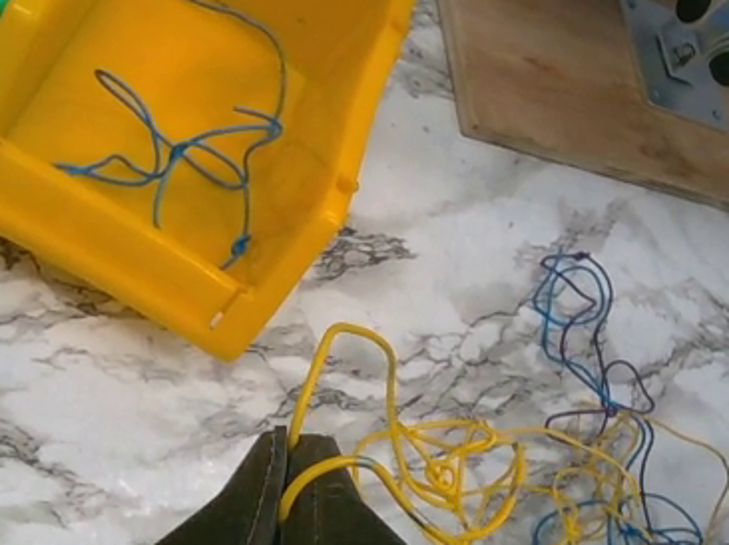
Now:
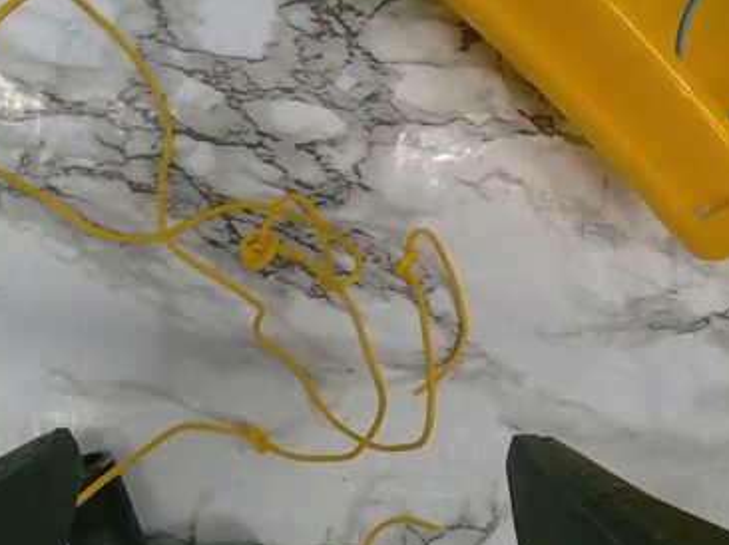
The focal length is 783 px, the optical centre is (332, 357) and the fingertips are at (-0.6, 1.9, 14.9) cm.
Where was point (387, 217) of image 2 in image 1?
out of view
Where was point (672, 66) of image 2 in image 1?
[149, 231]
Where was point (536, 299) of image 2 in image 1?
[129, 436]
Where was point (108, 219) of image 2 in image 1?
out of view
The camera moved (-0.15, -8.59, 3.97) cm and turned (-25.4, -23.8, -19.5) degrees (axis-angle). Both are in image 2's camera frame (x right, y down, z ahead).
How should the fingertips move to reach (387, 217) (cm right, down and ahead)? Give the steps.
Match in image 1: out of view, so can't triangulate
Depth by eye ~ 22.0 cm
Right of the camera = (x - centre x) * depth / focal length = (387 - 332) * 22.0 / 783 = 1.5 cm
Down from the camera = (y - centre y) * depth / focal length = (217 - 357) * 22.0 / 783 = -3.9 cm
From the fingertips = (right, down, depth) - fingertips = (1.5, -3.9, 22.0) - (-0.6, 1.9, 14.9) = (2.1, -5.8, 7.1) cm
Between the fingers? no
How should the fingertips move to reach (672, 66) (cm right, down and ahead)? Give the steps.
Match in image 1: (149, 231)
Lens distortion: small
Without the rotation = (149, 231) rotated by (25.4, 23.8, 19.5) degrees = (609, -189)
Parallax in y = -189 - 66 = -255 px
Pixels from centre = -189 - 357 = -546 px
Depth = (focal length * move down - pixels from centre * move ahead) / parallax = (783 * (-8.59) - (-546) * 3.97) / (-255) = (-6725.97 - (-2167.62)) / (-255) = -4558.35 / (-255) = 17.9 cm
Right of the camera = (x - centre x) * depth / focal length = (672 - 332) * 17.9 / 783 = 7.8 cm
Down from the camera = (y - centre y) * depth / focal length = (66 - 357) * 17.9 / 783 = -6.7 cm
From the fingertips = (right, down, depth) - fingertips = (7.8, -6.7, 17.9) - (-0.6, 1.9, 14.9) = (8.4, -8.6, 3.0) cm
Between the fingers? no
